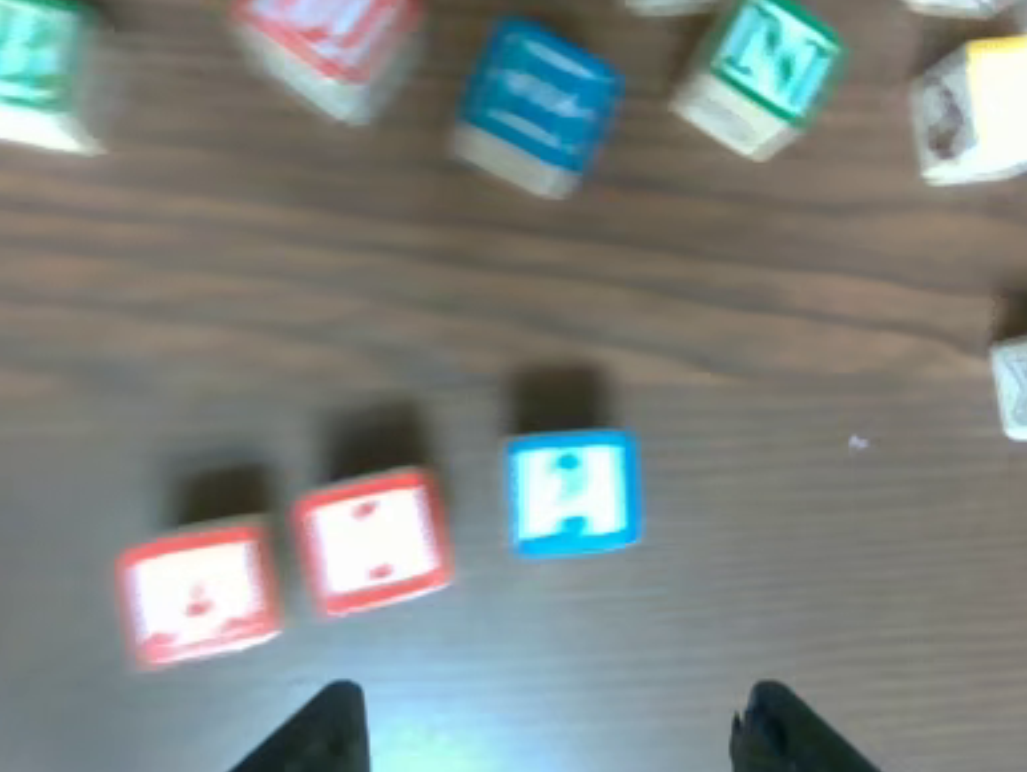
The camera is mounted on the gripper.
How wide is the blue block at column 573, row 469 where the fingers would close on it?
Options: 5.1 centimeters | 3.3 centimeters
3.3 centimeters
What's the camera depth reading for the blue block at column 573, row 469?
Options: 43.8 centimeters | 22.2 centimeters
22.2 centimeters
